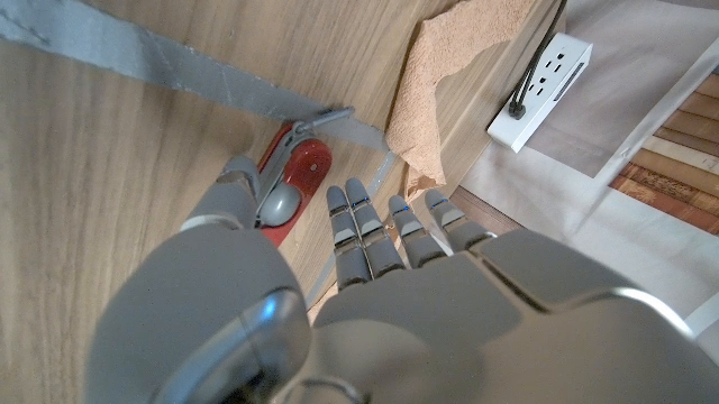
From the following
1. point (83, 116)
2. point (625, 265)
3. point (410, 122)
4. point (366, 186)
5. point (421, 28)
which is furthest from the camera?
point (625, 265)

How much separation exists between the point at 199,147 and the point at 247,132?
1.04 inches

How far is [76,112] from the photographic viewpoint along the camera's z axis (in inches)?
3.83

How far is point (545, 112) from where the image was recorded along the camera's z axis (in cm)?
37.0

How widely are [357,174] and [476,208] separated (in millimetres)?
310

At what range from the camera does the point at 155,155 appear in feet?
0.405

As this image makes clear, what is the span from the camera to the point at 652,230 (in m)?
0.321

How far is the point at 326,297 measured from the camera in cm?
37.2

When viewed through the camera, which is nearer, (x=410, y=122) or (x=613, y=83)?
(x=410, y=122)

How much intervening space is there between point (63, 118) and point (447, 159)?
0.370 metres

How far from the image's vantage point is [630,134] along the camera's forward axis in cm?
33.6

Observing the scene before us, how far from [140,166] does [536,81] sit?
17.26 inches

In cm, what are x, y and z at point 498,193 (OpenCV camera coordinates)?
(25.2, -2.3, 43.7)

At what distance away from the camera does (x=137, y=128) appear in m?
0.112

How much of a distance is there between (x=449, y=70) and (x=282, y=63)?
157 mm

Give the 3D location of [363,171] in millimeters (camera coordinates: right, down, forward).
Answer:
(9, -33, 247)

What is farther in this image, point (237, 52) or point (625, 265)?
point (625, 265)

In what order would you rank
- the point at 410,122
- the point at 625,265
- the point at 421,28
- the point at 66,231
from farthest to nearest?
1. the point at 625,265
2. the point at 410,122
3. the point at 421,28
4. the point at 66,231

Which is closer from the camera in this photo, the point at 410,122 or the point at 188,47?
the point at 188,47

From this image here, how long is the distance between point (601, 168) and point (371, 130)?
36.1 centimetres

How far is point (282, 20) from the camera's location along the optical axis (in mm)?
124

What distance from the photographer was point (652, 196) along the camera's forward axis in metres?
0.322

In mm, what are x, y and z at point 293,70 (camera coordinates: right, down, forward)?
(-34, -72, 142)
